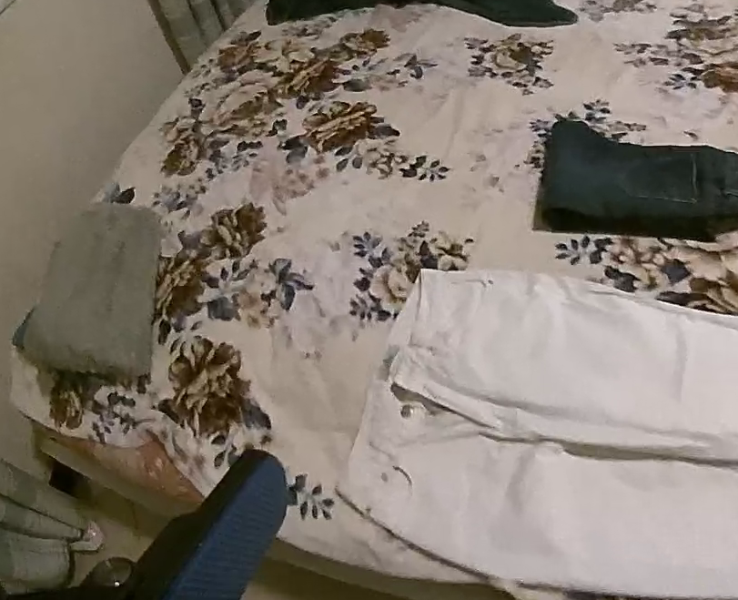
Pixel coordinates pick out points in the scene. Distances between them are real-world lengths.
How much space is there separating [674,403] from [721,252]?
0.894ft

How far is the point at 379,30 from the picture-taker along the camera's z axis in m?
1.365

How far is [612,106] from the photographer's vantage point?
965mm

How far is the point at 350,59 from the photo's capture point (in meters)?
1.307

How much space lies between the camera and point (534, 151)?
3.122 feet

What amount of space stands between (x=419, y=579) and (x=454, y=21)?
1.253 m

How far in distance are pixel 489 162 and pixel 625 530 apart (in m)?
0.665

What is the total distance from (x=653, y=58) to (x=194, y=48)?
4.876 ft

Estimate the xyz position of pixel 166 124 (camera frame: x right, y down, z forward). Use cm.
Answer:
(-56.7, -45.8, 139.9)

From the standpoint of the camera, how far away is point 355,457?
721 millimetres

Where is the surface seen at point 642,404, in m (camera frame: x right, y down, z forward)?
(0.338, 0.135, 0.633)

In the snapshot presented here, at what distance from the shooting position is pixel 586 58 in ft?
3.540

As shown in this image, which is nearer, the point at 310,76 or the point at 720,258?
the point at 720,258

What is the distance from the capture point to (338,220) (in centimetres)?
99.0

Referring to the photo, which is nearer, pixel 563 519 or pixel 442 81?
pixel 563 519

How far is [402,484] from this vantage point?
0.681 m

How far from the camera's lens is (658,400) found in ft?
2.066

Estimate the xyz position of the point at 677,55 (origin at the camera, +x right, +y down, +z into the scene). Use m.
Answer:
(0.655, -0.556, 1.019)

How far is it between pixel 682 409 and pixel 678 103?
25.79 inches

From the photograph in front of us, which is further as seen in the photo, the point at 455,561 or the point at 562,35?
the point at 562,35

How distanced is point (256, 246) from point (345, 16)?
84.6 centimetres
